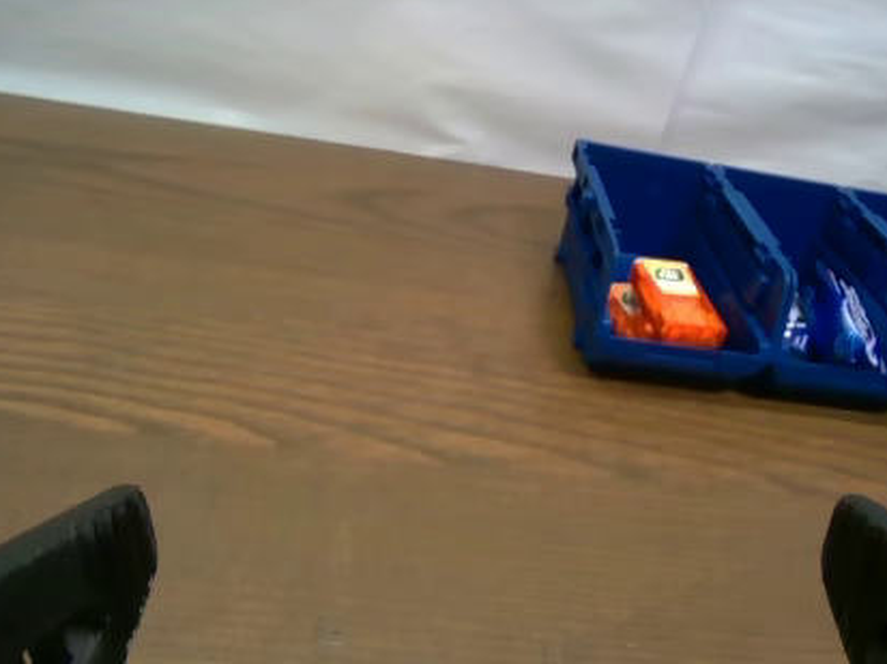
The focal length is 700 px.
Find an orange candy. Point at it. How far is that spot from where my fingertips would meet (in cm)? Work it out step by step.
Where the fingertips would meet: at (476, 536), depth ≈ 9.6 cm
Orange candy: at (677, 310), depth ≈ 38.2 cm
Ahead = object depth - fingertip depth = 38.2 - 9.6 = 28.6 cm
Right of the fingertips ≈ 11.1 cm
Down from the fingertips ≈ -1.9 cm
Straight-line distance = √(ahead² + right² + down²) = √(28.6² + 11.1² + (-1.9)²) = 30.7 cm
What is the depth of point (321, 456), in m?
0.313
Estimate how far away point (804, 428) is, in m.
0.388
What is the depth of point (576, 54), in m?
0.556
